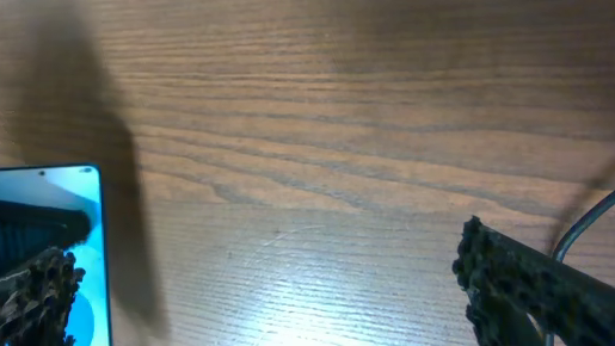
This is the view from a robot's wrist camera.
**remaining end effector advance to the phone? I need it in centimeters.**
13.6 centimetres

**Please report the left/right offset of the phone from the gripper. I need it in centimeters.**
Left: 12.1 centimetres

